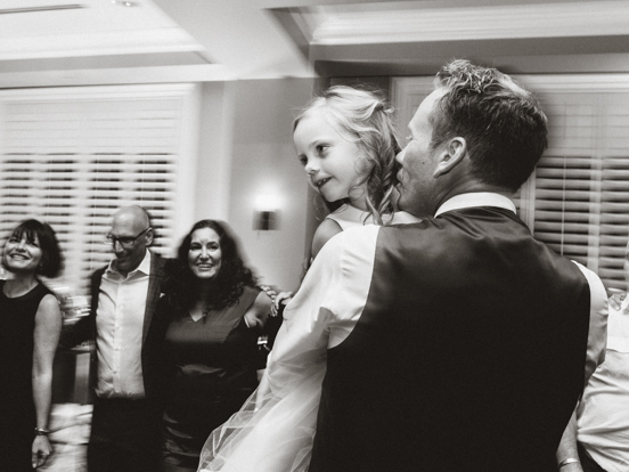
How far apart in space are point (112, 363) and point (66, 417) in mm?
2840

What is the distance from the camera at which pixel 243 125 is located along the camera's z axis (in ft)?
19.3

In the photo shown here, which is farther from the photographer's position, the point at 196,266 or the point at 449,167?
the point at 196,266

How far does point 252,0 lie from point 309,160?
10.1 ft

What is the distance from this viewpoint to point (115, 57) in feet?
19.7

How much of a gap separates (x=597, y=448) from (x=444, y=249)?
1.87 m

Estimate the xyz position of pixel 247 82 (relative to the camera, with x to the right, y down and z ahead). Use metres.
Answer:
(-0.62, -1.42, 5.87)

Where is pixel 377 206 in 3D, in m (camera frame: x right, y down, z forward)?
(0.16, -0.07, 1.57)

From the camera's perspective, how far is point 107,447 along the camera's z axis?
8.74 feet

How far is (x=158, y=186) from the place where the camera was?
6651 mm

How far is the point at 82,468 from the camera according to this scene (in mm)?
4163

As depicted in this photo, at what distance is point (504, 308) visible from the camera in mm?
930

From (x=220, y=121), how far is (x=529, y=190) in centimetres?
313

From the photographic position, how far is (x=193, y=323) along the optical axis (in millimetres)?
2744

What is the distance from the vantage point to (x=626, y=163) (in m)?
5.64

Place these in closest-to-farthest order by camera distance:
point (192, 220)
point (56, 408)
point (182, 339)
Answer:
point (182, 339)
point (56, 408)
point (192, 220)

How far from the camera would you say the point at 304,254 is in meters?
5.68

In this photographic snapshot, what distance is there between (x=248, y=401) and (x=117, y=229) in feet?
6.31

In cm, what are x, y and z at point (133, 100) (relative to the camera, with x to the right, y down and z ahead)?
(-198, -148, 688)

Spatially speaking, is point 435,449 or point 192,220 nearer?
point 435,449

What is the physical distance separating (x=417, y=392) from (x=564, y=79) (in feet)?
18.0

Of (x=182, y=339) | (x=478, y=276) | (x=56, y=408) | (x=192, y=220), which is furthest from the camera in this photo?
(x=192, y=220)

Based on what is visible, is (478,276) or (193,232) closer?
(478,276)
